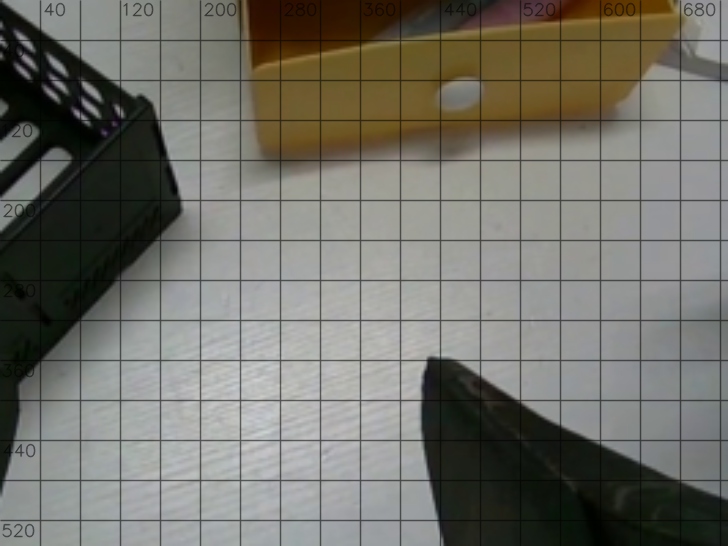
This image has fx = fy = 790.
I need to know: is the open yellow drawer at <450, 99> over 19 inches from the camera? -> nope
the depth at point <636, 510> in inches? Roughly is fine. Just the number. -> 3
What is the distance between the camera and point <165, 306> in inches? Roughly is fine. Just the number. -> 14
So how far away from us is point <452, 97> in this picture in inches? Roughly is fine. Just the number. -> 14
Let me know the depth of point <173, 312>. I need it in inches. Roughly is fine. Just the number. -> 14
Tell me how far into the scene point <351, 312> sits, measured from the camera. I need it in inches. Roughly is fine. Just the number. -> 14
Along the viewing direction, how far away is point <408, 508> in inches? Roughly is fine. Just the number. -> 13
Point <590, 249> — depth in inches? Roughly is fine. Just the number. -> 15
